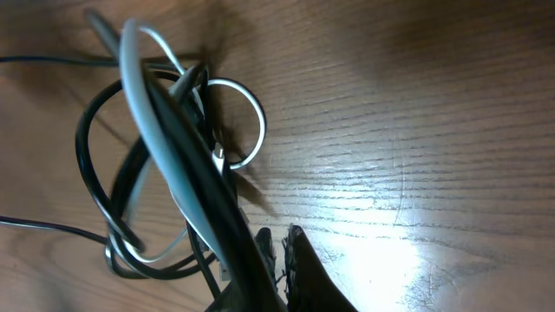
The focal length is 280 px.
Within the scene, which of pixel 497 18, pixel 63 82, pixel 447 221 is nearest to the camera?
pixel 497 18

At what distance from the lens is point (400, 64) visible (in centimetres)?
14.5

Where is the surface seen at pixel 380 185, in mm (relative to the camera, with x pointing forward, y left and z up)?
(169, -63, -19)

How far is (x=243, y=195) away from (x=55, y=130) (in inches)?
8.44

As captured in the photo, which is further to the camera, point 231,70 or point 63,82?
point 63,82

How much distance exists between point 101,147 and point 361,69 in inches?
9.36

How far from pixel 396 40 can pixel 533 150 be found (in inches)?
3.34

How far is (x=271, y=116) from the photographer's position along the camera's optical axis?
0.600 feet

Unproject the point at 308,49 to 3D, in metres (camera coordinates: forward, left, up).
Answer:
(0.161, -0.019, 0.060)

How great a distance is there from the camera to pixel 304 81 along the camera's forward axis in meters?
0.168

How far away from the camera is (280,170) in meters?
0.193

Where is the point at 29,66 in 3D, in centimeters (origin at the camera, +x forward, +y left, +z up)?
(26.5, 23.3, 8.4)

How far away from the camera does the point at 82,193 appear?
0.296 m

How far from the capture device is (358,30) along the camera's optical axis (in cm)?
14.8

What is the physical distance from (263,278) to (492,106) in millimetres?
140

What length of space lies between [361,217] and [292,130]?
0.234 feet

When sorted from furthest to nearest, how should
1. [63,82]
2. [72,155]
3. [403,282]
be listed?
[72,155] > [63,82] > [403,282]

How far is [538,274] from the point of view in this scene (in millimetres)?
150

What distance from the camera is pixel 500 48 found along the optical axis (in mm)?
128

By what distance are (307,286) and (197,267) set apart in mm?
222

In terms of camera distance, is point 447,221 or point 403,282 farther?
point 403,282

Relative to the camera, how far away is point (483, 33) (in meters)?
0.128

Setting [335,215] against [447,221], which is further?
[335,215]
